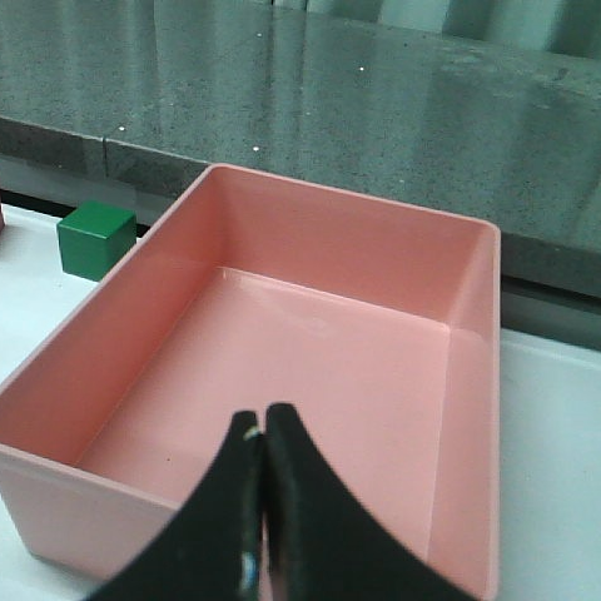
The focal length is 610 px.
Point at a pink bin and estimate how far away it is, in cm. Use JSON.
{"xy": [344, 306], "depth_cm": 53.7}
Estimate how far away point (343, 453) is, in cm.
40.8
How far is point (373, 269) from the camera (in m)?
0.522
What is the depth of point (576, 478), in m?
0.417
